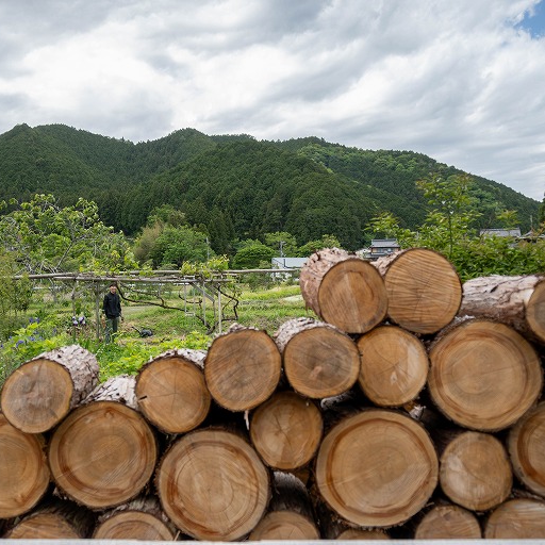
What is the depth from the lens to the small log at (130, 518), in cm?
220.1
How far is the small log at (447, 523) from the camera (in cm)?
219.9
